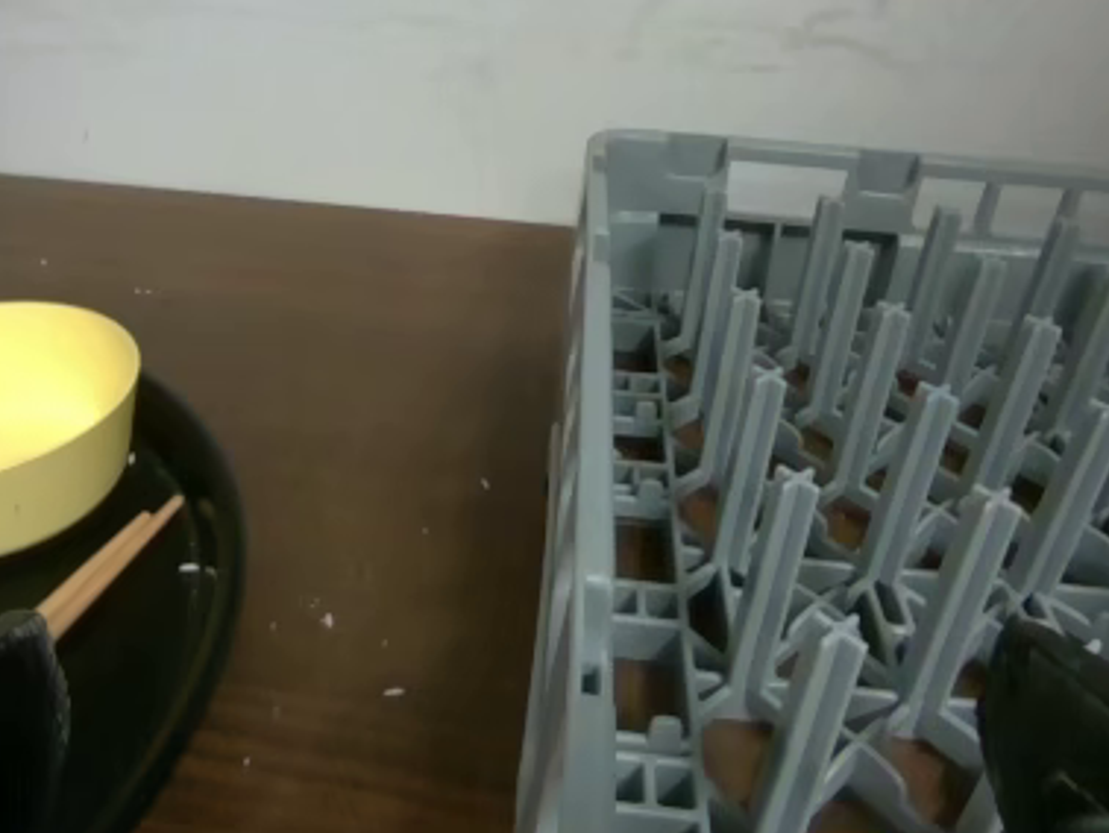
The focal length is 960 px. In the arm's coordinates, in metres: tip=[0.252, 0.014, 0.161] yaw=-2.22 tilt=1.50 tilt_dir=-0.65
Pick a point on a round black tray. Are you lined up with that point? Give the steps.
Round black tray: pixel (148, 643)
Spot straight below the gripper: below the image
Offset right in the image ≈ -0.108 m
Offset up in the image ≈ 0.150 m
Image right, in the arm's axes = (cos(yaw), sin(yaw)) = (cos(-2.22), sin(-2.22)) = (-0.605, -0.797)
Image up, in the arm's axes = (-sin(yaw), cos(yaw)) = (0.797, -0.605)
Move = offset right × image right + offset up × image up = -0.108 × (-0.605, -0.797) + 0.150 × (0.797, -0.605) = (0.185, -0.005) m
New position = tip + move = (0.252, 0.014) + (0.185, -0.005) = (0.437, 0.009) m
Length of the move = √(0.185² + (-0.005)²) = 0.185 m
Lined up (within 0.02 m)? 0.185 ≥ 0.02, so no
